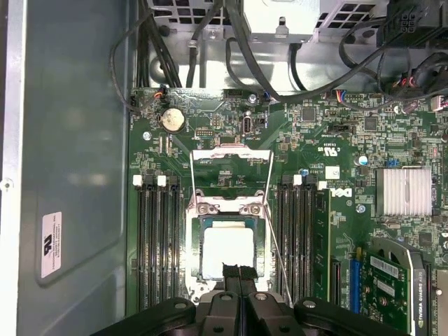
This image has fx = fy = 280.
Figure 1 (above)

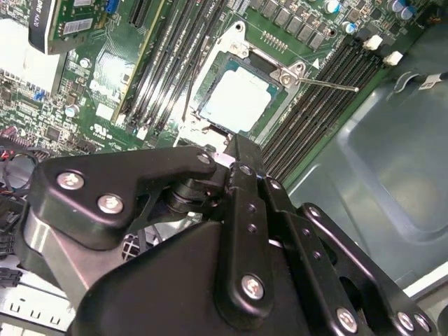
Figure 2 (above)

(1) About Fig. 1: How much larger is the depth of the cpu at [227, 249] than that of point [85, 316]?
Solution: Approximately 62 mm.
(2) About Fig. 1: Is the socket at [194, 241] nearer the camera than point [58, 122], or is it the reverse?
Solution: Point [58, 122] is the nearer one.
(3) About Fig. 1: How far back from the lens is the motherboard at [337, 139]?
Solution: Maybe 256 mm.
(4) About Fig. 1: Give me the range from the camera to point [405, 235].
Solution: Somewhere near 255 mm.
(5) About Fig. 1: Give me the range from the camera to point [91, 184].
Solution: Looks like 185 mm.
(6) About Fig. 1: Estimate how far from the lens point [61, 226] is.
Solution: Close to 148 mm.
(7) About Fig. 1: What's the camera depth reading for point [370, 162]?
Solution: Close to 256 mm.
